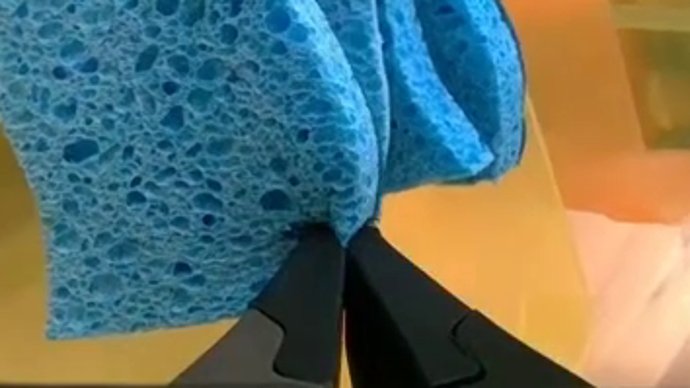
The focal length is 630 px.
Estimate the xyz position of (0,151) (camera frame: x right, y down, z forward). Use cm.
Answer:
(-8.0, -1.0, 13.9)

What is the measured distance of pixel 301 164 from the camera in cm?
10.5

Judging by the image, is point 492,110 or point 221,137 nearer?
point 221,137

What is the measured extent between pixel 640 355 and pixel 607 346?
0.04 m

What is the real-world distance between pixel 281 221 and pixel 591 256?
247 mm

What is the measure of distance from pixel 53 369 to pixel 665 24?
0.21 meters

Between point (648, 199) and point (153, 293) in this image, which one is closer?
point (153, 293)

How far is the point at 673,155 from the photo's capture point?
8.80 inches

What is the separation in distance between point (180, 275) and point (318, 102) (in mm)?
41

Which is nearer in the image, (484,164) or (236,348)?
(236,348)

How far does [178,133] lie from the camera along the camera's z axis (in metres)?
0.10

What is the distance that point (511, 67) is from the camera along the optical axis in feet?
0.50

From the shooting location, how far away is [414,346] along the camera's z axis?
2.69 inches

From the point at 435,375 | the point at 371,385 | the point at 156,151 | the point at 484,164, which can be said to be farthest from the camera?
the point at 484,164

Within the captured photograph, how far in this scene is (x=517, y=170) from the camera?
0.584ft

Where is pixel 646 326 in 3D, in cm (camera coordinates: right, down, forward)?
(15.9, 7.0, 35.5)

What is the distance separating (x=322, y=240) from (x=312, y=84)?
2.5 centimetres

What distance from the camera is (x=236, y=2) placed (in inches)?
3.82

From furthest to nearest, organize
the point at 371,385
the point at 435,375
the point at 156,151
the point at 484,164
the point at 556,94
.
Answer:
1. the point at 556,94
2. the point at 484,164
3. the point at 156,151
4. the point at 371,385
5. the point at 435,375

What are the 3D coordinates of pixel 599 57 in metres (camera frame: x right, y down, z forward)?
(0.082, -0.045, 0.210)

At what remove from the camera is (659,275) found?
1.205 ft

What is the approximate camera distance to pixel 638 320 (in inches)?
13.73

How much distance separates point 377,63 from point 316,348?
6.3cm
